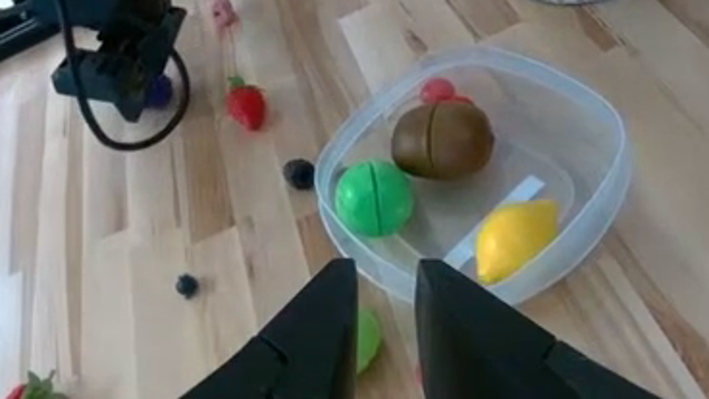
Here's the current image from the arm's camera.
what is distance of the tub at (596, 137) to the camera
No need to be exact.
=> Looks like 16 inches.
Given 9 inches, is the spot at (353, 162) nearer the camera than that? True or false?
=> False
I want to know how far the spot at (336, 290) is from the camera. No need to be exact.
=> About 4 inches.
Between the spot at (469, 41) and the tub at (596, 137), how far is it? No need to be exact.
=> I'd say 5 inches.
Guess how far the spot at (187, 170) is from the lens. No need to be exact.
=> It's roughly 20 inches from the lens.
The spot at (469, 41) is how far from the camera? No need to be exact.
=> 20 inches or so.
